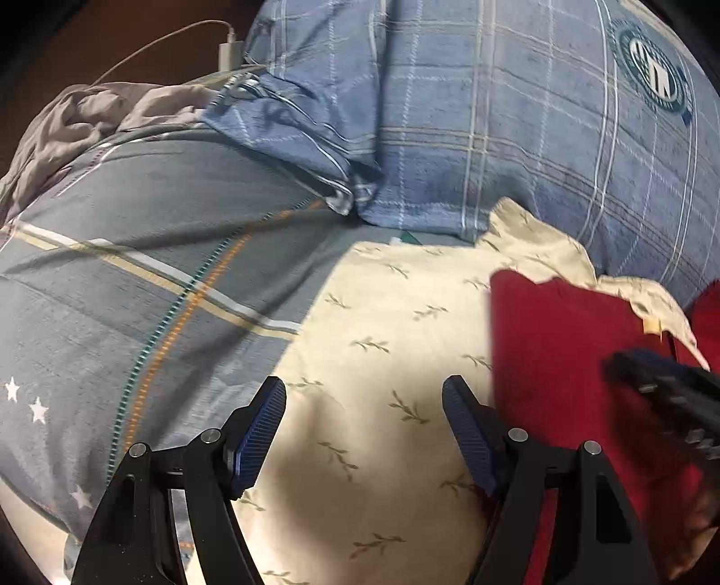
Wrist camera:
Q1. Distance from camera to the spot at (554,353): does it exceed 30 cm? (yes/no)
A1. no

Q2. The spot at (177,387) is how far from the camera, in cm?
A2. 14.7 cm from the camera.

Q3. Which one is closer to the lens, the spot at (510,459) or the spot at (372,533), in this image?
A3. Should be the spot at (510,459).

